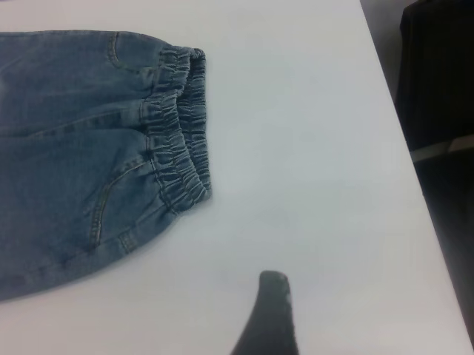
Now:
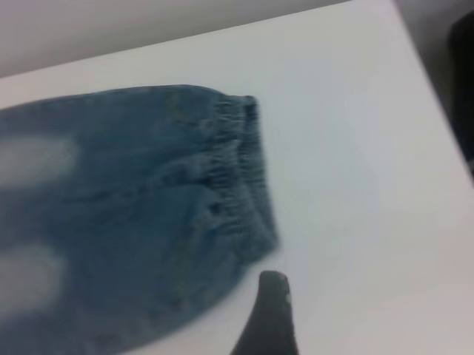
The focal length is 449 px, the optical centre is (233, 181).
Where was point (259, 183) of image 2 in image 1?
[197, 134]
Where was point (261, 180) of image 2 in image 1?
[199, 132]
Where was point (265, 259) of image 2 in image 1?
[194, 212]
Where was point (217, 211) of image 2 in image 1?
[148, 157]
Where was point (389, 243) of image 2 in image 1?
[322, 204]
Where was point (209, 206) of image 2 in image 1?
[140, 152]
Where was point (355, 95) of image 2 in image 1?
[304, 62]
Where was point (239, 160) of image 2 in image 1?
[179, 111]
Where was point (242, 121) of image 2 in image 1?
[186, 72]
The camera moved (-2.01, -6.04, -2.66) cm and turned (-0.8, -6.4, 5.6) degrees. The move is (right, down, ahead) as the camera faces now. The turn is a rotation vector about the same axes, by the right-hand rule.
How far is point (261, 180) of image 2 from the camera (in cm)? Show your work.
In image 1: (199, 132)
Lens distortion: small
With the camera's turn undone = (199, 132) rotated by (0.8, 6.4, -5.6) degrees = (244, 127)
Shift in y = 127 - 180 = -53 px
Pixels from centre = 127 - 181 = -54 px
Depth = (focal length · move down - pixels from centre · move ahead) / shift = (449 · (-6.04) - (-54) · (-2.66)) / (-53) = (-2711.96 - 143.64) / (-53) = -2855.6 / (-53) = 53.9 cm
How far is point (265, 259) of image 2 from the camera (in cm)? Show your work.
In image 1: (194, 212)
Lens distortion: small
With the camera's turn undone = (194, 212) rotated by (0.8, 6.4, -5.6) degrees = (247, 207)
Shift in y = 207 - 259 = -52 px
Pixels from centre = 207 - 181 = 26 px
Depth = (focal length · move down - pixels from centre · move ahead) / shift = (449 · (-6.04) - 26 · (-2.66)) / (-52) = (-2711.96 - (-69.16)) / (-52) = -2642.8 / (-52) = 50.8 cm
